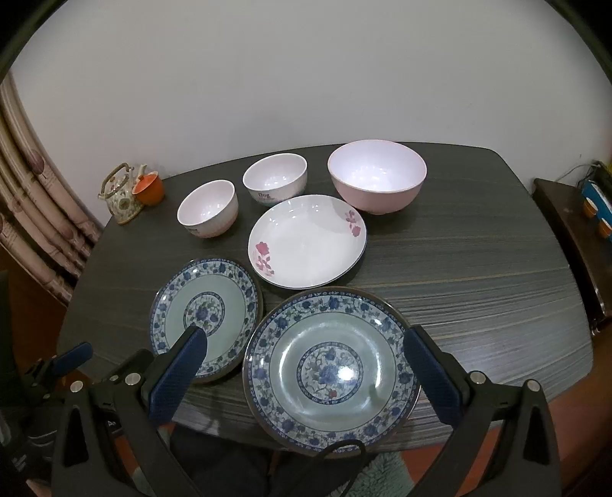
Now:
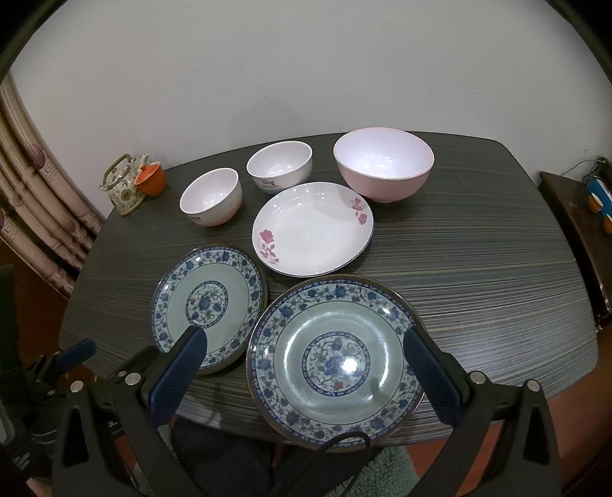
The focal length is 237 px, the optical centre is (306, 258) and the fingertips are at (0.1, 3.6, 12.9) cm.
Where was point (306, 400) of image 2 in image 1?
[301, 408]
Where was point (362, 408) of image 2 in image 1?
[355, 415]
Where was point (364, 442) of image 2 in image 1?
[358, 448]
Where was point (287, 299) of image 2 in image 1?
[282, 311]
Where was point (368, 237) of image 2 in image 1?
[361, 249]
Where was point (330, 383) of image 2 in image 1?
[324, 392]
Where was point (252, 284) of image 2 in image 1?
[249, 296]
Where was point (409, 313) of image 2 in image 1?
[401, 324]
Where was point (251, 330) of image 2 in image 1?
[248, 340]
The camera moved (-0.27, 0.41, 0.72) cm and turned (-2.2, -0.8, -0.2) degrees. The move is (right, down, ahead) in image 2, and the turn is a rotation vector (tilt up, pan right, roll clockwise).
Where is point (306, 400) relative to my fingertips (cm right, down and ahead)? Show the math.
In image 1: (301, 408)
Lens distortion: too large to triangulate
Estimated depth ≈ 20.9 cm
Right of the camera ≈ 0.0 cm
Down from the camera ≈ 14.4 cm
From the fingertips = (right, down, depth) − fingertips = (0.0, 14.4, 20.9) − (0.1, 3.6, 12.9) = (-0.1, 10.8, 8.0) cm
Between the fingers? no
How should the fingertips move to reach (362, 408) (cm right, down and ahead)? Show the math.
In image 1: (355, 415)
Lens distortion: too large to triangulate
Estimated depth ≈ 19.4 cm
Right of the camera ≈ 5.5 cm
Down from the camera ≈ 14.7 cm
From the fingertips = (right, down, depth) − fingertips = (5.5, 14.7, 19.4) − (0.1, 3.6, 12.9) = (5.4, 11.1, 6.5) cm
Between the fingers? no
